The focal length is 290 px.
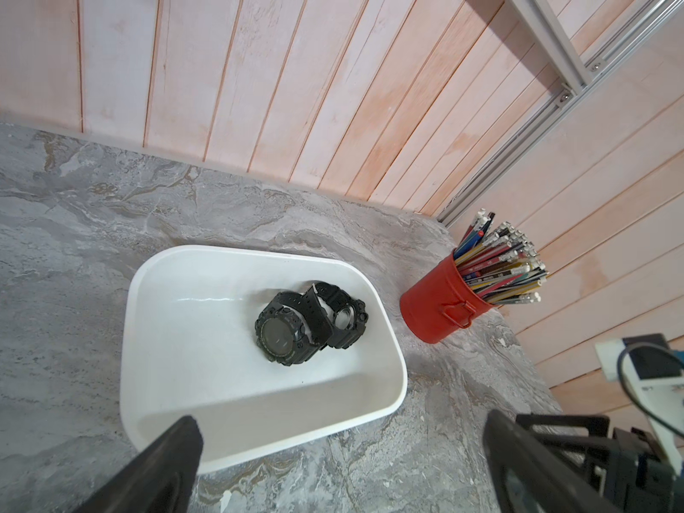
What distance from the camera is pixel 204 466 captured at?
6.50 inches

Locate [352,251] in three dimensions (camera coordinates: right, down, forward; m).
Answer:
(0.017, -0.007, 0.473)

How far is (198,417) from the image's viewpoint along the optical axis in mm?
229

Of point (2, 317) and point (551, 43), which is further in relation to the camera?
point (551, 43)

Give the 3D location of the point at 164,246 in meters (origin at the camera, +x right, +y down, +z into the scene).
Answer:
(-0.188, -0.009, 0.304)

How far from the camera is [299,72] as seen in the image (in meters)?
0.391

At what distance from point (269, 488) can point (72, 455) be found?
0.138 meters

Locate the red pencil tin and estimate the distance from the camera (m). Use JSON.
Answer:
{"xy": [436, 307], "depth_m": 0.401}

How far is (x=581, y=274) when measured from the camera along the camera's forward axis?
1.874 feet

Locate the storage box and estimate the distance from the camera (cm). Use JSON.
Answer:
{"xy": [129, 338], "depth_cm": 18.3}

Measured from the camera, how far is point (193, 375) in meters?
0.245

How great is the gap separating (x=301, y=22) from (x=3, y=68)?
31.2 cm

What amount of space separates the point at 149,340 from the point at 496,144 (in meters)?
0.722

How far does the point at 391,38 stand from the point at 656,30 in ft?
1.583

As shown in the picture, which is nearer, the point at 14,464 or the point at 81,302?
the point at 14,464

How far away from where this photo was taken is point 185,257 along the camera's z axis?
0.244 metres

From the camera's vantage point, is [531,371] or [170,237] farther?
[531,371]

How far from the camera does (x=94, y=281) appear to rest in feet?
0.825

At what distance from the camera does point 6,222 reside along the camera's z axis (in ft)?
0.796
